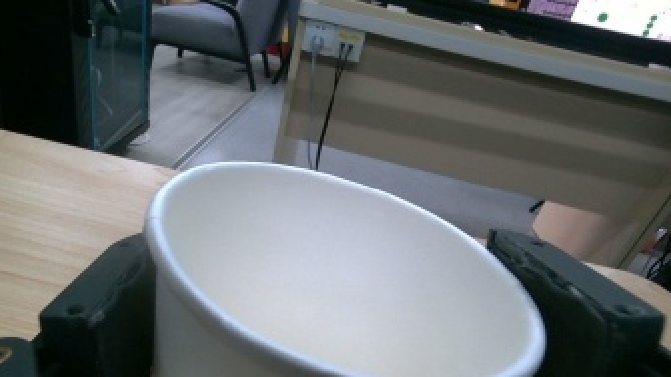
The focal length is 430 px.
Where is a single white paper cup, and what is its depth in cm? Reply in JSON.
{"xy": [338, 332], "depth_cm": 10.6}
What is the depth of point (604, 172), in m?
1.27
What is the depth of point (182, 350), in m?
0.06
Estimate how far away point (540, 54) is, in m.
1.12
